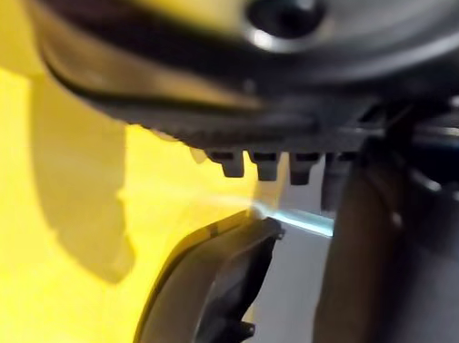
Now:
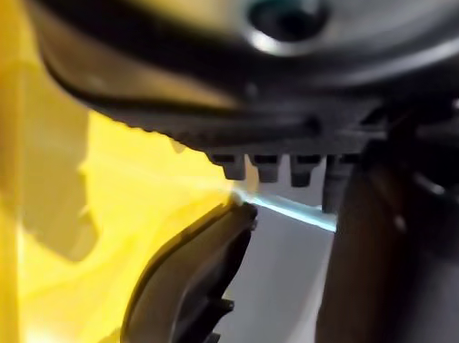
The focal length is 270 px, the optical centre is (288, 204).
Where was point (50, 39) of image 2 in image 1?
on the gripper
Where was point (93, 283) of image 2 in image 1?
[84, 320]
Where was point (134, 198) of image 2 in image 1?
[131, 220]
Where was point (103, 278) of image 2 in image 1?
[97, 313]
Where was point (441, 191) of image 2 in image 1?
on the gripper
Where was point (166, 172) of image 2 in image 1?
[171, 190]
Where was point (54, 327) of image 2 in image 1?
out of view
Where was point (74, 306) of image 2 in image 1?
out of view
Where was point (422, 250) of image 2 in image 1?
on the gripper
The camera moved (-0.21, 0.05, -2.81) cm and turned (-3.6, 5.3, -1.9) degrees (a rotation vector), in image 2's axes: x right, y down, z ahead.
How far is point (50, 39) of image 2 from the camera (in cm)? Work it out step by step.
Match in image 1: it moves with the camera, so can't triangulate
Estimated depth ~ 4.5 cm
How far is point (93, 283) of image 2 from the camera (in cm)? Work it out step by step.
Match in image 1: (84, 320)
Lens distortion: small
With the camera's turn undone = (84, 320) rotated by (3.6, -5.3, 1.9) degrees = (44, 301)
Parallax in x = 44 - 93 = -49 px
Pixels from centre = 44 - 288 = -244 px
Depth = (focal length * move right - pixels from centre * move ahead) / parallax = (270 * (-0.21) - (-244) * (-2.81)) / (-49) = (-56.7 - 685.64) / (-49) = -742.34 / (-49) = 15.1 cm
